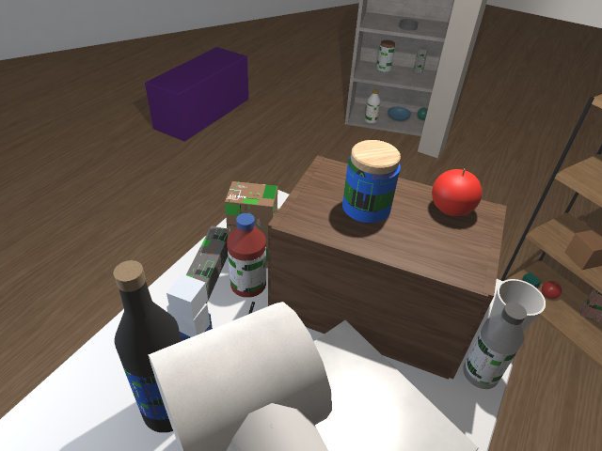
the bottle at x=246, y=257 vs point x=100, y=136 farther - Point x=100, y=136
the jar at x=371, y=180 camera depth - 0.66m
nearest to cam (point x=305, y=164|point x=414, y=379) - Point x=414, y=379
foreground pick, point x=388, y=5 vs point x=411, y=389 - Point x=411, y=389
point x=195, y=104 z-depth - 2.44m
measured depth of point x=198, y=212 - 2.07m
